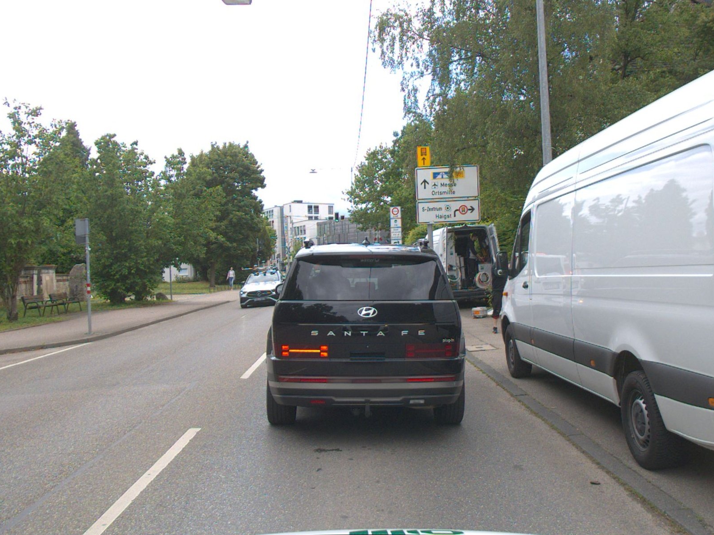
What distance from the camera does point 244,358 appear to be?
39.2 ft

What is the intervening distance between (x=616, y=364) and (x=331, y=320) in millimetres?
2384

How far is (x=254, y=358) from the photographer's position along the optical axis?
12.0m

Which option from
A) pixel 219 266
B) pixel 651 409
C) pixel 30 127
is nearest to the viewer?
pixel 651 409

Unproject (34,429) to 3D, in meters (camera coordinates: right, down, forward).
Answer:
(-3.19, 1.52, 7.19)

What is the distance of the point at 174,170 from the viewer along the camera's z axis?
116 ft

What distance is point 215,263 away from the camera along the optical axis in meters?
61.1

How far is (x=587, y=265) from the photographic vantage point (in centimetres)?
646

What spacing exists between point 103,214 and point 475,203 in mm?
19166

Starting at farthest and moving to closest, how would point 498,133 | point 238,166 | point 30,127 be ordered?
point 238,166
point 30,127
point 498,133

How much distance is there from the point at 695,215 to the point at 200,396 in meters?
6.06

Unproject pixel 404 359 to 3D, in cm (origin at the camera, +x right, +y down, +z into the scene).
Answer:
(40, 75, 613)

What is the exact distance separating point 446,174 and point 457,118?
176 cm

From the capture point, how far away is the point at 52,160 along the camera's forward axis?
21931mm

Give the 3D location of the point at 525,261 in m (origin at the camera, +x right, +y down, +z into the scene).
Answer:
(2.12, -0.07, 9.03)

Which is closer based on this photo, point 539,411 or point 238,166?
point 539,411

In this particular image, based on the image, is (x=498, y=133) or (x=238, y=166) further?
(x=238, y=166)

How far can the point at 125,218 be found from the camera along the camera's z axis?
32769 millimetres

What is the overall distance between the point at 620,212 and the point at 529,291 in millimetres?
2998

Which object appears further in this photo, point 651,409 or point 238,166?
point 238,166

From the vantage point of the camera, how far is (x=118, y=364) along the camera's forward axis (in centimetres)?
1242

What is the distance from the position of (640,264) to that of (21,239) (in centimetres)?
2031

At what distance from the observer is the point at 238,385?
30.4 ft
